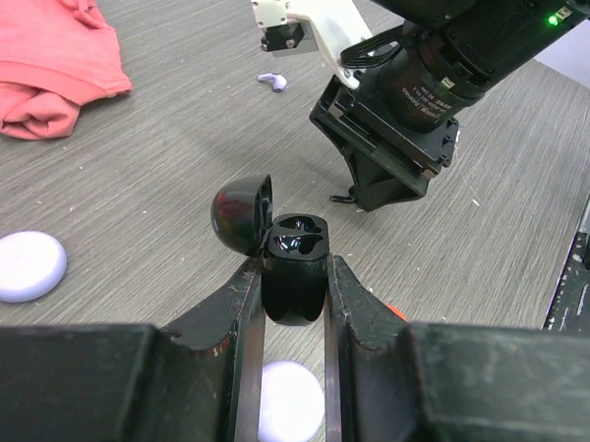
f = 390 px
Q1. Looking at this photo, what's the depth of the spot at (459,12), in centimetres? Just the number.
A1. 17.6

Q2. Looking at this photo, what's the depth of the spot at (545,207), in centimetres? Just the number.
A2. 39.1

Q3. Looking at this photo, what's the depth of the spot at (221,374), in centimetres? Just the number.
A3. 6.1

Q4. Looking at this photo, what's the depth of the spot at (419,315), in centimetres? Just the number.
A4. 29.5

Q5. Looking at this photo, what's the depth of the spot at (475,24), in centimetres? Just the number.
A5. 18.9

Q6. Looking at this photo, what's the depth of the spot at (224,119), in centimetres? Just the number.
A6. 38.0

